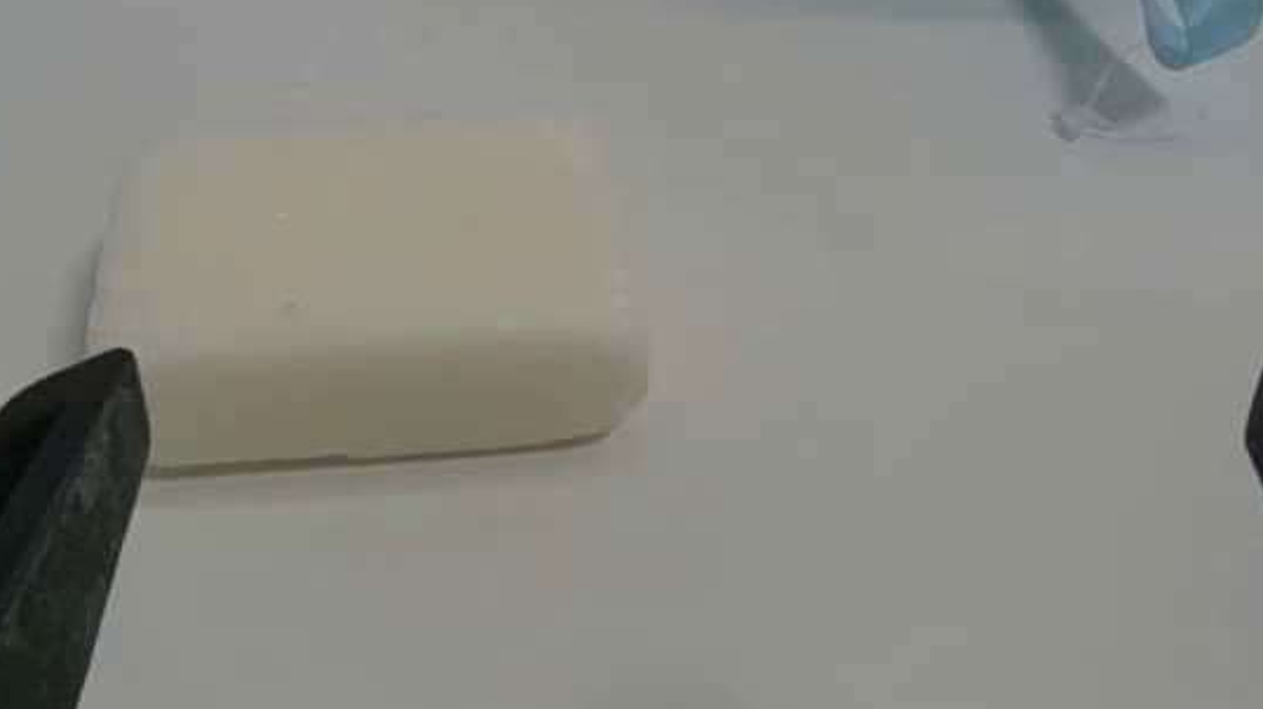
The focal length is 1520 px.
(1) Can you tell how far the soap bar is from the camera in inches? Just the number.
Solution: 9.1
(2) Do you know how wide the soap bar is in inches? Just the number.
Solution: 3.3
